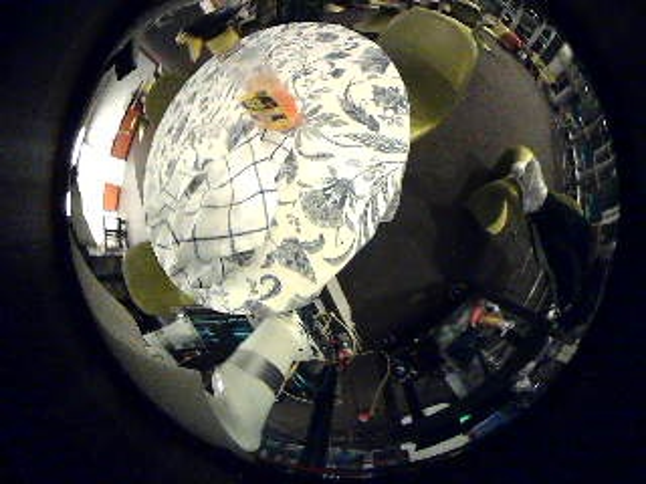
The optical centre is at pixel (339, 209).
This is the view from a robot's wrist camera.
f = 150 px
What depth does the camera see point (368, 337) at? In centimetres, please. Digits only. 87.0
please estimate depth for the dark grid at (233, 202)
In centimetres, please. Digits only. 21.0
Guess how far the round table at (354, 122) is from the lens. In centimetres, please. Digits only. 25.3
What's the range from the camera to point (356, 259)? In centimetres, please. Digits only. 97.2
Tell me the distance between the dark grid at (233, 202) and point (360, 212). In centimetres, please. Digits only. 20.4
Could you estimate how far point (249, 186) is from the camera? In centimetres, please. Digits only. 21.9
So how far away from us is point (352, 109) in this picture? In centimetres, please. Digits only. 25.7
